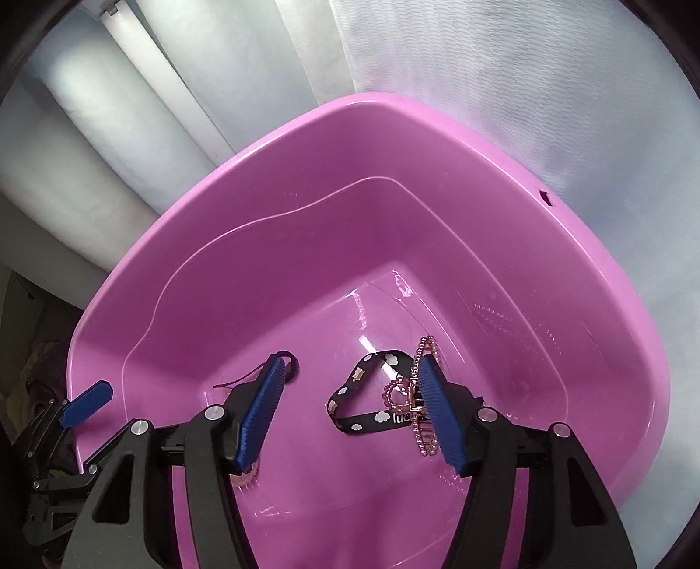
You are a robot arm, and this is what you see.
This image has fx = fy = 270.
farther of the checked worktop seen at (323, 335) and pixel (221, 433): Can't see any checked worktop
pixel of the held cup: Not in the image
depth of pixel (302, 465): 24.1 centimetres
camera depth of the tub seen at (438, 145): 11.7 centimetres
